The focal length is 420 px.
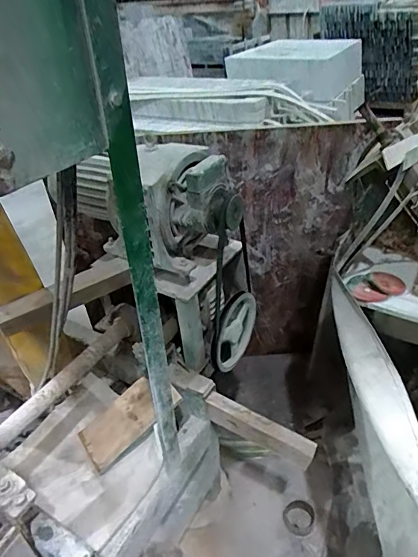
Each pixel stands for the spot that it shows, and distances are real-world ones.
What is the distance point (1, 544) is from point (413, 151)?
96.7 centimetres

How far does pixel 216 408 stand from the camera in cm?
101.0

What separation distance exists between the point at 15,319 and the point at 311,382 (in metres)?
1.134

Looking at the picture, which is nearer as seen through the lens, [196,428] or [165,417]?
[165,417]

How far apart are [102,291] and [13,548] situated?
49.0cm

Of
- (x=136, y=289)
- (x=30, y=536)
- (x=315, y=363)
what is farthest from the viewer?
(x=315, y=363)

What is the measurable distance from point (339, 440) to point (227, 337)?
58.6 cm

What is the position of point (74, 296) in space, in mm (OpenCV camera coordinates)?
(-293, 40, 907)

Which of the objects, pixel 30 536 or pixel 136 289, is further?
pixel 30 536

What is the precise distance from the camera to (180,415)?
1080mm

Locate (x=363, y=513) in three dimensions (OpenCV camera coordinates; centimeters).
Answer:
(41.7, 63.2, 112.4)

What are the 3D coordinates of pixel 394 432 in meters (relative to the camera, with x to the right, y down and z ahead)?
(0.321, 0.267, 0.722)

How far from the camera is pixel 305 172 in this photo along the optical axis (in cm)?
119.7

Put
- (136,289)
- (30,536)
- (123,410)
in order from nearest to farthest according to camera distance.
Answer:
(136,289) → (30,536) → (123,410)

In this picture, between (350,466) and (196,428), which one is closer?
(196,428)

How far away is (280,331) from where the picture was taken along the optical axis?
1.656 m

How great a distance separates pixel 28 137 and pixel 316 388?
51.99 inches

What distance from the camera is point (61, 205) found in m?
0.608

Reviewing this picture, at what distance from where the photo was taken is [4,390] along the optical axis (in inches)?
64.81

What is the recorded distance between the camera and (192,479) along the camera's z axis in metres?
1.109

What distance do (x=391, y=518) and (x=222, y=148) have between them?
3.131 feet

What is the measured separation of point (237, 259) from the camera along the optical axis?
3.730ft

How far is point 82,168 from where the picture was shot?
953 mm
